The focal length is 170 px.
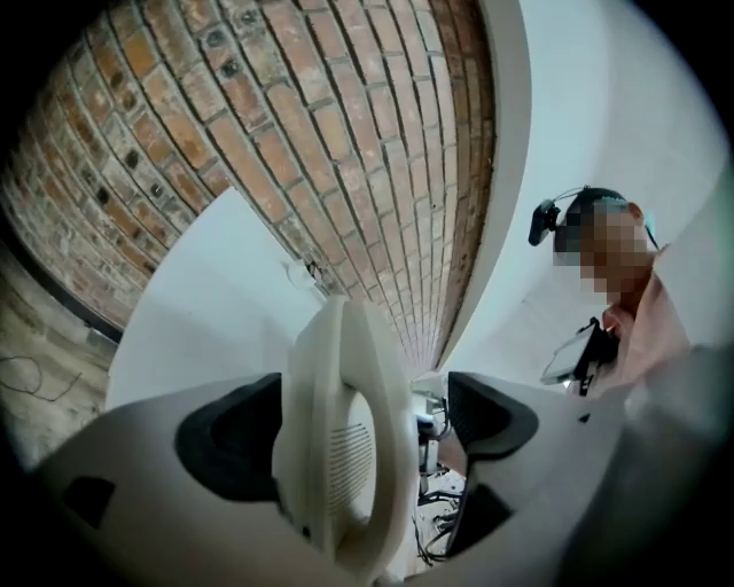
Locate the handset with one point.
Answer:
(344, 447)

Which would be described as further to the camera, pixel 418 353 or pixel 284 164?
pixel 418 353

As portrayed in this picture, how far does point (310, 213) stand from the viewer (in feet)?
1.169

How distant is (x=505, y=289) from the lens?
1.011m

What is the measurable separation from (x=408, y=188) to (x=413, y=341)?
112.4 centimetres

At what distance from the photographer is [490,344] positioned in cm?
299.1

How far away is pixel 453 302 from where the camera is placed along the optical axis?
42.49 inches

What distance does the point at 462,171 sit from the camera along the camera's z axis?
0.422m

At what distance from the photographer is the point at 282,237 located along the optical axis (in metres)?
0.365

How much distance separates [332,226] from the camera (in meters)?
0.400

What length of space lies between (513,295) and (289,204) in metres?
1.832

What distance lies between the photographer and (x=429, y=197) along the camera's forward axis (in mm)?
452

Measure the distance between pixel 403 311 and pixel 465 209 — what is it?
0.536 m

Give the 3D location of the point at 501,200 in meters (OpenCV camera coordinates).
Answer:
(0.454, -0.310, 0.457)

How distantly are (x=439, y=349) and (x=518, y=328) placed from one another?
2.045m

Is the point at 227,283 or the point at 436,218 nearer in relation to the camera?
the point at 227,283

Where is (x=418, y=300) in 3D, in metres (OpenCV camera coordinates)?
(0.257, 0.046, 0.850)

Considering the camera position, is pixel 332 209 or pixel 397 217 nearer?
pixel 332 209
